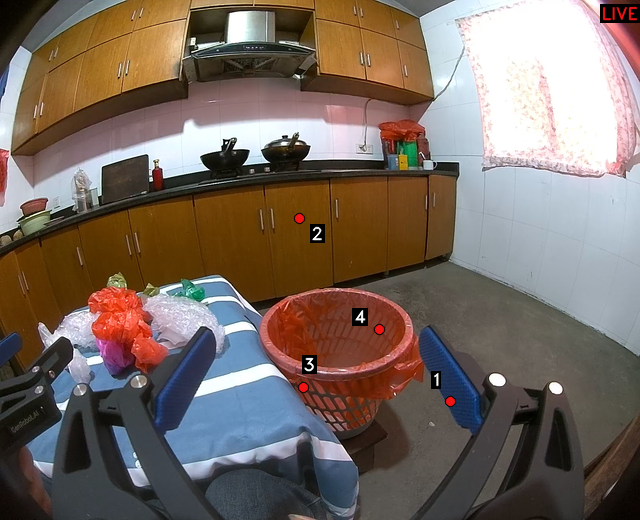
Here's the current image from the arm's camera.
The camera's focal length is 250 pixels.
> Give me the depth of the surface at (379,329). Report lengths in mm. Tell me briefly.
517 millimeters, roughly.
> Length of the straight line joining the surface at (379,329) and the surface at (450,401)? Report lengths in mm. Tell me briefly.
457 millimeters or so.
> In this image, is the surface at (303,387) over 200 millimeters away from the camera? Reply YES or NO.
YES.
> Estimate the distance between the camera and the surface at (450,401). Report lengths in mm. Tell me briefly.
Roughly 77 millimeters from the viewpoint.
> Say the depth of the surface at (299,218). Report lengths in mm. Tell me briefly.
1341 millimeters or so.
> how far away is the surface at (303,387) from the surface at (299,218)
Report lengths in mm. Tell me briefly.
1096 millimeters or so.
